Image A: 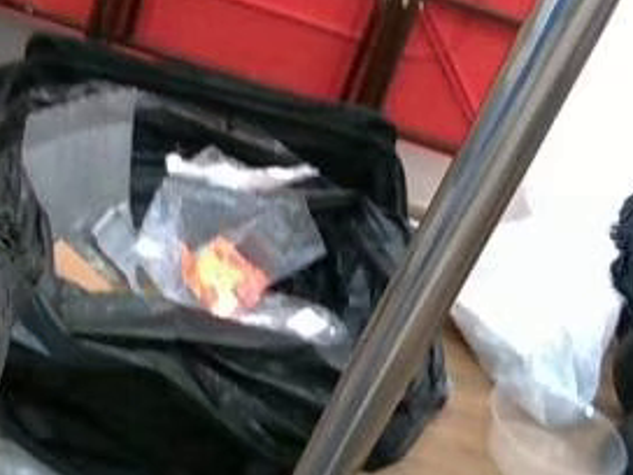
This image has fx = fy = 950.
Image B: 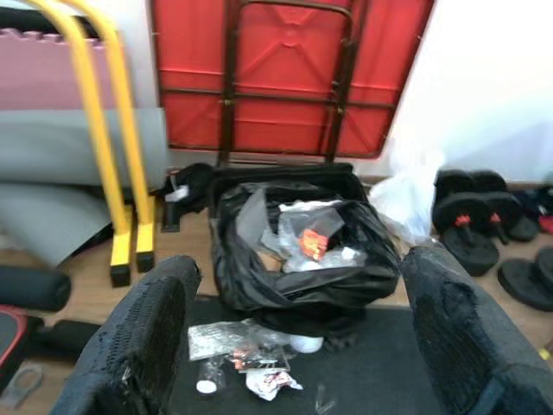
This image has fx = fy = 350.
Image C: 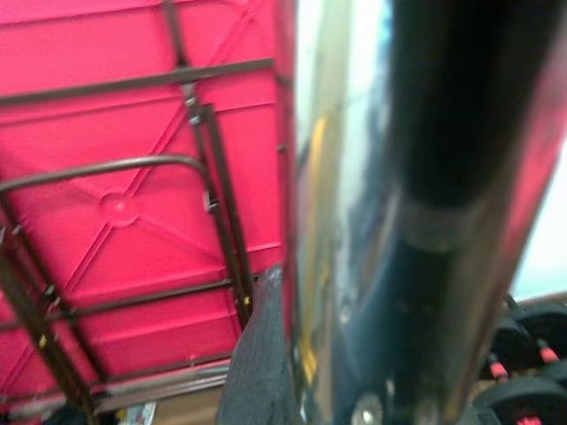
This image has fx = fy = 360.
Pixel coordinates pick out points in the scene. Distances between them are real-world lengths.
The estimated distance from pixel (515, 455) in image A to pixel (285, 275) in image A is 34.8 centimeters.
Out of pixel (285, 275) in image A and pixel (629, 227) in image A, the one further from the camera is pixel (285, 275) in image A.
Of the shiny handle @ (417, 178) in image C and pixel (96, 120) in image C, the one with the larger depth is pixel (96, 120) in image C.
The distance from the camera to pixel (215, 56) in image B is 108.8 centimeters.
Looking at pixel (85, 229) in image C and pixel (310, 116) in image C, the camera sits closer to pixel (310, 116) in image C.
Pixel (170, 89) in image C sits 55.8 centimeters from the camera.
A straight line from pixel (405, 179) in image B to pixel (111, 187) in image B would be 99.1 centimeters long.
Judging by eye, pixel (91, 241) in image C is 64.8 centimeters from the camera.
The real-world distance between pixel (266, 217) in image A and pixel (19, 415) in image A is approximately 31.7 centimeters.
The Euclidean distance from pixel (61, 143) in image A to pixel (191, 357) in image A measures 26.5 centimeters.
